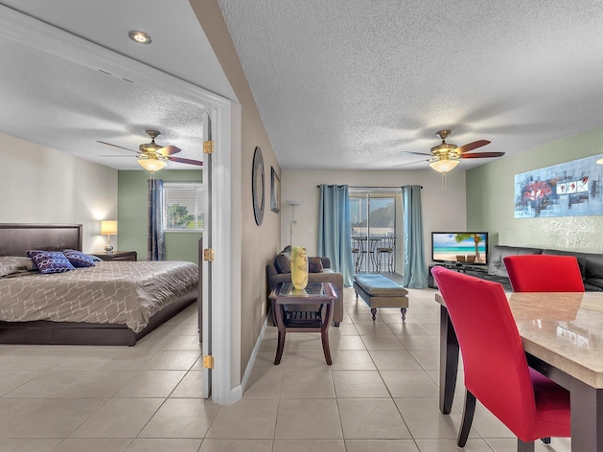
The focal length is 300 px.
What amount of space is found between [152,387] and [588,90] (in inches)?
182

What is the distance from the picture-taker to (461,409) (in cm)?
201

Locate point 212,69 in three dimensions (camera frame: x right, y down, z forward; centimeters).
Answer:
(-53, -93, 175)

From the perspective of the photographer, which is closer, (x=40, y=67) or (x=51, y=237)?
(x=40, y=67)

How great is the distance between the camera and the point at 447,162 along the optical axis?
3.99m

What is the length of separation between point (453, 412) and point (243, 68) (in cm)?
297

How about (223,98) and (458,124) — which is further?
(458,124)

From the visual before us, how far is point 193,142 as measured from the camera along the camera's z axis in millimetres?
4563

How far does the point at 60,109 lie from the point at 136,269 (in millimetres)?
2057

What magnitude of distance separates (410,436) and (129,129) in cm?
447

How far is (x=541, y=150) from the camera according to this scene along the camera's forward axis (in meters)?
4.57

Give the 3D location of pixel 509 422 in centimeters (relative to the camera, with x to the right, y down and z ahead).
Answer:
(89, 84, 126)

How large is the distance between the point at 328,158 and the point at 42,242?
472 centimetres

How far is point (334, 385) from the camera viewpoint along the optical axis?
2325 millimetres

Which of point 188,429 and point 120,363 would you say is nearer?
point 188,429

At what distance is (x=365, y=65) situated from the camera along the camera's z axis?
236 centimetres

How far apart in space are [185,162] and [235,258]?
2754 millimetres

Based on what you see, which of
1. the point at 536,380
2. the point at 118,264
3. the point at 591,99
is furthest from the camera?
the point at 118,264

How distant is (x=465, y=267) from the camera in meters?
5.64

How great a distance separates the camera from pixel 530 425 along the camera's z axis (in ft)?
3.84

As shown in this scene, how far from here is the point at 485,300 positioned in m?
1.19

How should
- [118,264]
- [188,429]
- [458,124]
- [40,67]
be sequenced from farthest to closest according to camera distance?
[118,264]
[458,124]
[40,67]
[188,429]

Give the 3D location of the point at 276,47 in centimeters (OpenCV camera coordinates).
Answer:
(-18, -128, 213)
